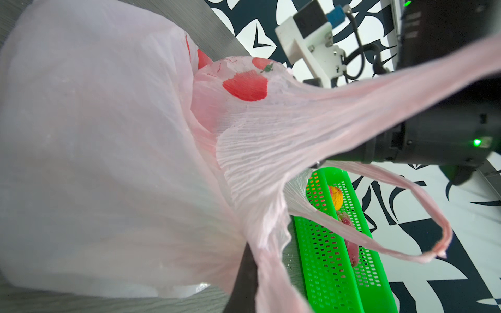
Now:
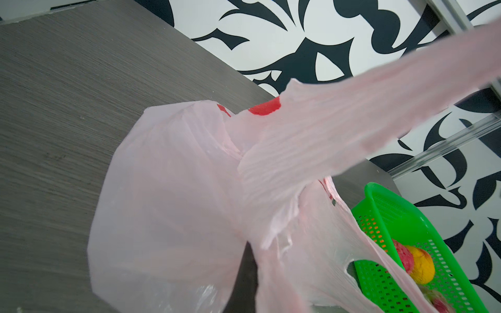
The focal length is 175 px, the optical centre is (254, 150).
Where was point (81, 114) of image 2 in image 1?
out of view
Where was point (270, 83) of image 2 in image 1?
[224, 11]
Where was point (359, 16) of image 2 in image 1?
out of view
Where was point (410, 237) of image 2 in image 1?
[330, 179]
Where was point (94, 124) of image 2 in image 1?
out of view
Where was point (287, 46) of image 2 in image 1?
out of view
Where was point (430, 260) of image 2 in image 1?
[341, 195]
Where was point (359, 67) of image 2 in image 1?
hidden
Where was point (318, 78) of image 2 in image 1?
[277, 21]
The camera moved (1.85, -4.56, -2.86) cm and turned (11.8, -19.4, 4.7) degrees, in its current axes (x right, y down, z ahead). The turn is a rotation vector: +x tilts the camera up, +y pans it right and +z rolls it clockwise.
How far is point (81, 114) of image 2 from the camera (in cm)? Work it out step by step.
Same point in image 1: out of view, so can't triangulate
Depth ≈ 22.8 cm
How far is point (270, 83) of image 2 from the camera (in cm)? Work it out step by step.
Same point in image 1: (224, 11)
Lens distortion: small, but non-square pixels can throw off triangulation
Depth ≈ 60.0 cm
